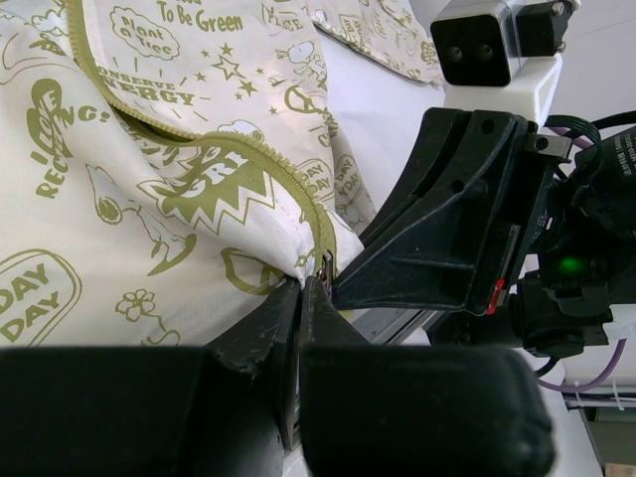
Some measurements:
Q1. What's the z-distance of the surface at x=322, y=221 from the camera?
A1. 156 mm

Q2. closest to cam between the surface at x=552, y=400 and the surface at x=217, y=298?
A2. The surface at x=217, y=298

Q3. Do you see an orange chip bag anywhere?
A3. No

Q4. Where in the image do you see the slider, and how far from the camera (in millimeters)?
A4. x=324, y=268, 159 mm

